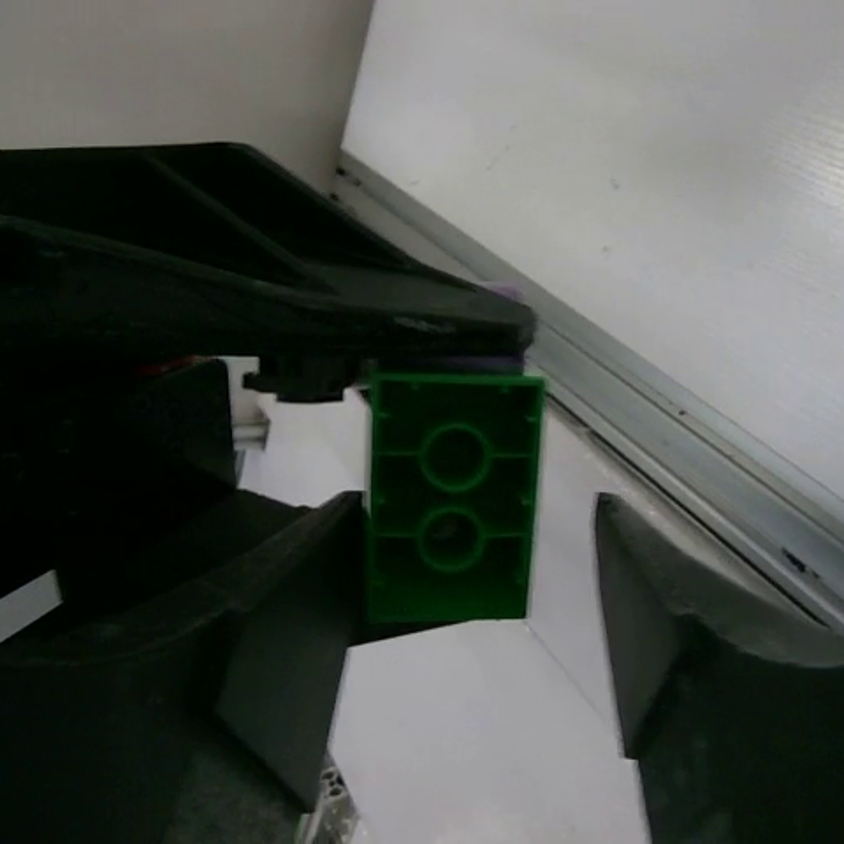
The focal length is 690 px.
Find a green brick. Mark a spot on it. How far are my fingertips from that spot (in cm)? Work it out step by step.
Where the fingertips would meet: pixel (479, 506), depth ≈ 14.9 cm
Green brick: pixel (458, 438), depth ≈ 12.7 cm
Ahead = object depth - fingertip depth = 12.7 - 14.9 = -2.2 cm
Right of the fingertips ≈ -0.3 cm
Down from the fingertips ≈ -1.5 cm
Straight-line distance = √(ahead² + right² + down²) = √((-2.2)² + (-0.3)² + (-1.5)²) = 2.7 cm
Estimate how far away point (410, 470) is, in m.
0.126
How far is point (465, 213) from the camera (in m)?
0.552
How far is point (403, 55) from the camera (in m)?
0.620
